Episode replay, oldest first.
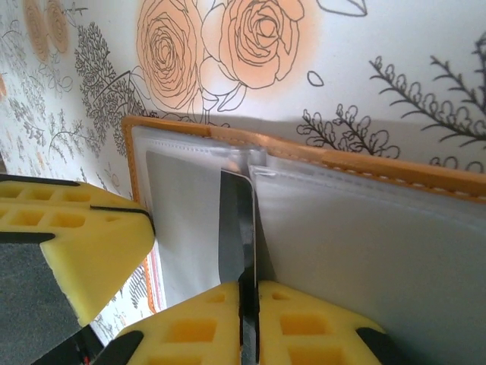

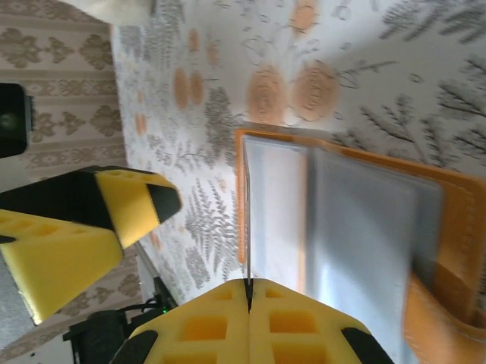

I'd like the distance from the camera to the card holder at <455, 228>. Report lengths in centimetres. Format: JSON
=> {"estimate_cm": 9.3}
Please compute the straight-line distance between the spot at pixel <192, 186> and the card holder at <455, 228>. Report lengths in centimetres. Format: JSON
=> {"estimate_cm": 25.7}
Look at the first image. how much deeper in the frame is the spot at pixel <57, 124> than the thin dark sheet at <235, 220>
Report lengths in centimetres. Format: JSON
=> {"estimate_cm": 12.5}
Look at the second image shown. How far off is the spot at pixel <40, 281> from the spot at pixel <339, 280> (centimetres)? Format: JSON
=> {"estimate_cm": 12.6}
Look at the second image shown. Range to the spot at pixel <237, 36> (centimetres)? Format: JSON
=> {"estimate_cm": 19.8}
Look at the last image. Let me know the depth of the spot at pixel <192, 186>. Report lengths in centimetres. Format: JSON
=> {"estimate_cm": 31.8}
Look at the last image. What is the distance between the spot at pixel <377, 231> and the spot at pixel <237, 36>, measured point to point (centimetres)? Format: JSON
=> {"estimate_cm": 15.4}
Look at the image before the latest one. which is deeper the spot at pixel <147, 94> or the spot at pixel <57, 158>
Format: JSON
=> {"estimate": "spot at pixel <57, 158>"}
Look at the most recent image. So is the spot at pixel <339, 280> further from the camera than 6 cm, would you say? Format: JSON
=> {"estimate": true}
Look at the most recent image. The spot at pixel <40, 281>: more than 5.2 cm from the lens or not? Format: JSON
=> {"estimate": true}
